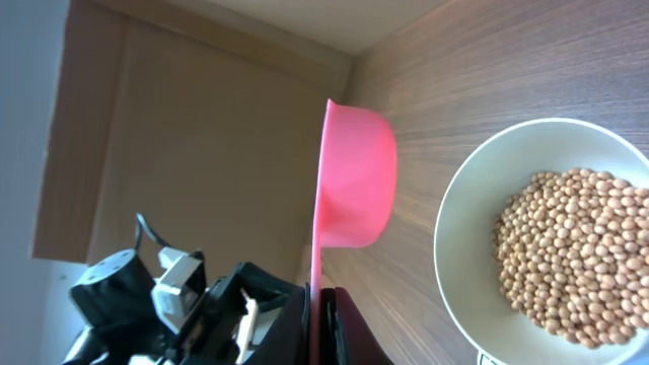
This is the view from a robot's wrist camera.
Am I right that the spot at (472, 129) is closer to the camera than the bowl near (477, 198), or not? no
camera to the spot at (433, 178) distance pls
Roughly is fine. The spot at (433, 178) sits about 49 centimetres away.
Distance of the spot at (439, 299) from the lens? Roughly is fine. I'd say 42 centimetres.
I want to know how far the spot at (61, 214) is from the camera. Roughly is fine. I'd say 88 centimetres.
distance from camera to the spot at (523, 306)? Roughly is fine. Approximately 26 centimetres.
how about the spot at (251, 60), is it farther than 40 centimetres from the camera yes
